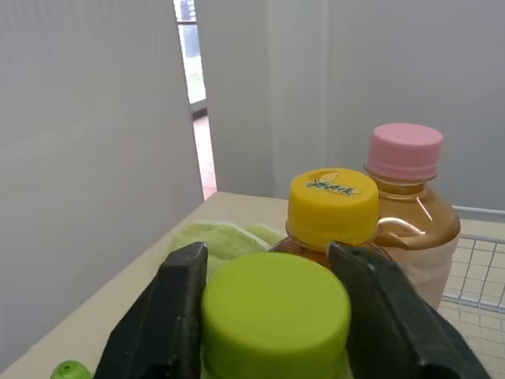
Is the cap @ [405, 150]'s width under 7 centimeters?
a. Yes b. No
a. Yes
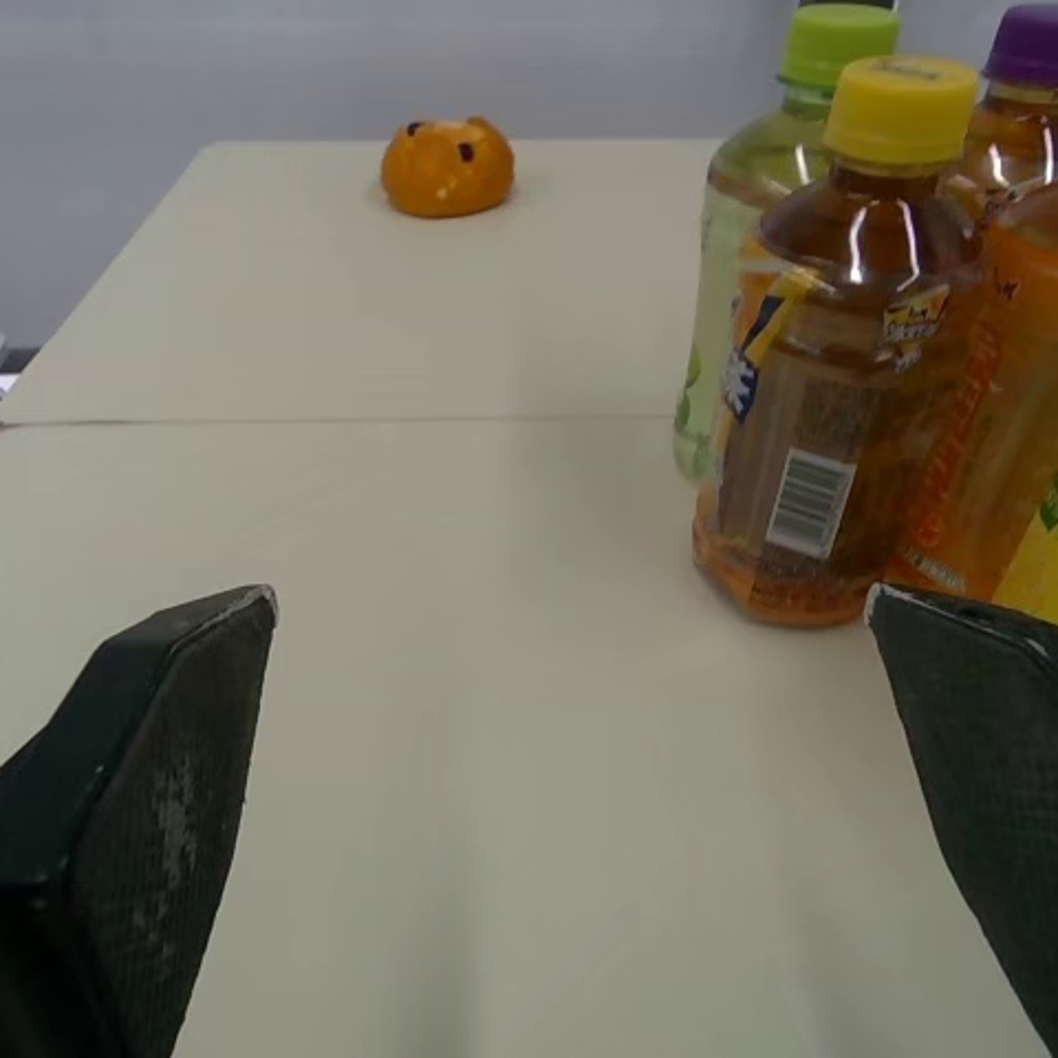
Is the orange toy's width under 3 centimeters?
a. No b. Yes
a. No
